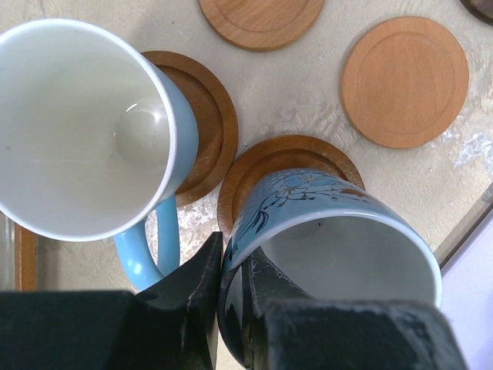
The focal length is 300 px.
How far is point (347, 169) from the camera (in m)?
0.215
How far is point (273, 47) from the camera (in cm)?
20.7
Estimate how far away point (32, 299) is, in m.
0.033
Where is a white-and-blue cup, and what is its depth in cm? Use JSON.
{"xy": [100, 134], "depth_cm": 19.0}
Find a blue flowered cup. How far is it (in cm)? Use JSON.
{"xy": [337, 242], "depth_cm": 17.6}
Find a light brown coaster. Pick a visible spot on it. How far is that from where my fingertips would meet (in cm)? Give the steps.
Where the fingertips would meet: pixel (233, 238), depth ≈ 14.8 cm
Light brown coaster: pixel (404, 84), depth ≈ 21.0 cm
Ahead = object depth − fingertip depth = 21.0 − 14.8 = 6.2 cm
Right of the fingertips ≈ 11.8 cm
Down from the fingertips ≈ -9.8 cm
Total distance = √(ahead² + right² + down²) = √(6.2² + 11.8² + (-9.8)²) = 16.5 cm
